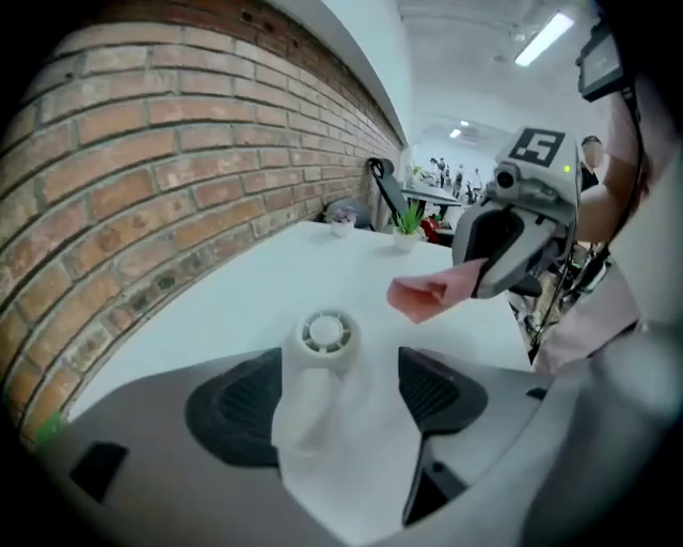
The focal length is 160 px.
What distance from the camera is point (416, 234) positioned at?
346 millimetres

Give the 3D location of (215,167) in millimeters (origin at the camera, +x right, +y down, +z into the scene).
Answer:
(-259, -209, 236)

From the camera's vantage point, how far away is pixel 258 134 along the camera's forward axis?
0.292 metres

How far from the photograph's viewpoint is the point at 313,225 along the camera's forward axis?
20.15 inches

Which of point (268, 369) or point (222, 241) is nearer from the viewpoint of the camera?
point (268, 369)

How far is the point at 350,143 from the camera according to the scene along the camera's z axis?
73.3cm

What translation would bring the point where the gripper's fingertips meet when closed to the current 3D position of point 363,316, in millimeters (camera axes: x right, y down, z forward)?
(19, 11, 106)

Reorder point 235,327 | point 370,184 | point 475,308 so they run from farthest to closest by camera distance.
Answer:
point 370,184 → point 475,308 → point 235,327

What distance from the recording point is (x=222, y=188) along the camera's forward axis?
26.9cm

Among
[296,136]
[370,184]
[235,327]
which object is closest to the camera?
[235,327]

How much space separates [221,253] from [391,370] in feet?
1.279

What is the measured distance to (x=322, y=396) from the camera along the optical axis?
13.2cm

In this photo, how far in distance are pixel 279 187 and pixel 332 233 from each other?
20.9 centimetres

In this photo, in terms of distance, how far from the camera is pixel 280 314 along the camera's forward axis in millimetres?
216

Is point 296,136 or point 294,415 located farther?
point 296,136

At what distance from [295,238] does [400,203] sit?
3.175 ft

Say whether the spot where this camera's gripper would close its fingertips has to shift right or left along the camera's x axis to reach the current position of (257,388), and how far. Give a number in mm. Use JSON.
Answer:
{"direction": "left", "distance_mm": 48}

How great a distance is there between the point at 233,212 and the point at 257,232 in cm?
9.0

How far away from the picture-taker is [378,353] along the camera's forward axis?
17.1 cm

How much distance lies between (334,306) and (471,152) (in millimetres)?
4864

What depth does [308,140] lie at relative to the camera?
0.457 meters

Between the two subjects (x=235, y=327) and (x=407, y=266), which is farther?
(x=407, y=266)

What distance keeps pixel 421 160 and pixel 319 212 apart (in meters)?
4.135

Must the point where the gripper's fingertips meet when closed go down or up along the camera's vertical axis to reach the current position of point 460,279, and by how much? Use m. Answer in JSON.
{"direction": "up", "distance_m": 0.047}

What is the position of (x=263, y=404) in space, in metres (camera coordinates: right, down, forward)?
(-0.039, 0.065, 0.060)

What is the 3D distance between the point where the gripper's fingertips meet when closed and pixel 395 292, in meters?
0.061

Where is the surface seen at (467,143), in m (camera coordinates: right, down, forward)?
(2.970, -3.048, 2.625)
